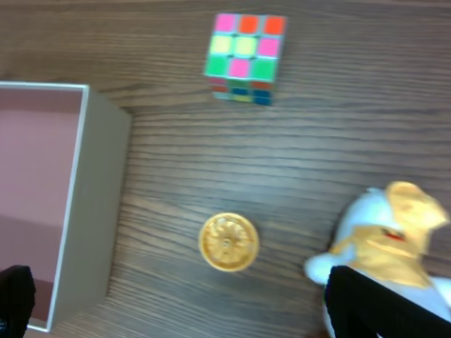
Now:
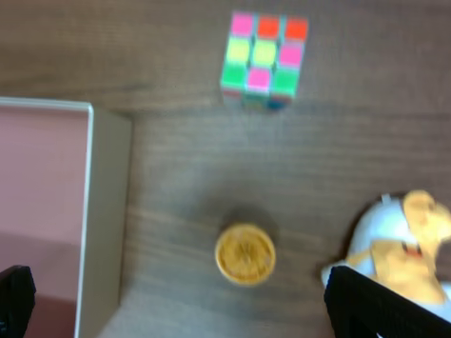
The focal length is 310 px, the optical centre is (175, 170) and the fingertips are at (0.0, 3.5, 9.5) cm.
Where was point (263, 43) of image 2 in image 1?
[244, 37]
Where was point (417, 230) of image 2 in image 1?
[401, 217]
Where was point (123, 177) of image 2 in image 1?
[120, 167]
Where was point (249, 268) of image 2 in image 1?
[232, 256]
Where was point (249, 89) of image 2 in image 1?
[230, 78]
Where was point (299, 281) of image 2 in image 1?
[284, 273]
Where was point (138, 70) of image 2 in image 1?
[141, 72]
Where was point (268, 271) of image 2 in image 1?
[251, 259]
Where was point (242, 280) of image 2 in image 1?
[225, 267]
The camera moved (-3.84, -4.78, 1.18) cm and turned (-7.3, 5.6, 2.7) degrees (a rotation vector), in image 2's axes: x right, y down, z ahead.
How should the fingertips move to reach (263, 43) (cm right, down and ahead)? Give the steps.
In image 1: (244, 37)
Lens distortion: small
Without the rotation = (244, 37) rotated by (7.3, -5.6, -2.7) degrees = (209, -13)
Disparity in y = -13 − 43 = -56 px
Pixels from centre = -13 − 170 = -183 px
Depth = (focal length × move down − pixels from centre × move ahead) / disparity = (310 × (-4.78) − (-183) × 1.18) / (-56) = (-1481.8 − (-215.94)) / (-56) = -1265.86 / (-56) = 22.6 cm
Right of the camera = (x − centre x) × depth / focal length = (263 − 175) × 22.6 / 310 = 6.4 cm
Down from the camera = (y − centre y) × depth / focal length = (43 − 170) × 22.6 / 310 = -9.3 cm
Offset = (right, down, depth) − fingertips = (6.4, -9.3, 22.6) − (0.0, 3.5, 9.5) = (6.4, -12.8, 13.1) cm
Between the fingers? no
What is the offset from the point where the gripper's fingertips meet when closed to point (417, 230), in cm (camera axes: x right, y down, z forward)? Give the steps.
In image 1: (401, 217)
Lens distortion: small
Without the rotation = (401, 217) rotated by (7.3, -5.6, -2.7) degrees = (357, 166)
Disparity in y = 166 − 230 = -64 px
Pixels from centre = 166 − 170 = -4 px
Depth = (focal length × move down − pixels from centre × move ahead) / disparity = (310 × (-4.78) − (-4) × 1.18) / (-64) = (-1481.8 − (-4.72)) / (-64) = -1477.08 / (-64) = 23.1 cm
Right of the camera ≈ 18.3 cm
Down from the camera ≈ 4.6 cm
Offset = (right, down, depth) − fingertips = (18.3, 4.6, 23.1) − (0.0, 3.5, 9.5) = (18.3, 1.1, 13.6) cm
Between the fingers? no
